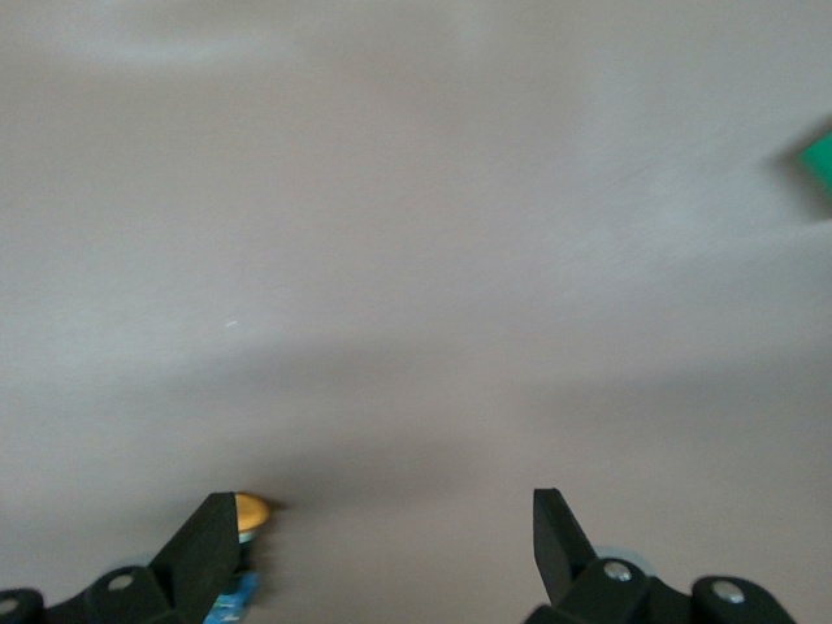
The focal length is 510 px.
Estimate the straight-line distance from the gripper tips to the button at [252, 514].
Approximately 8.3 inches.
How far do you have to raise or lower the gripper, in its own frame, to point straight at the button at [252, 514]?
Down by 3.7 inches.
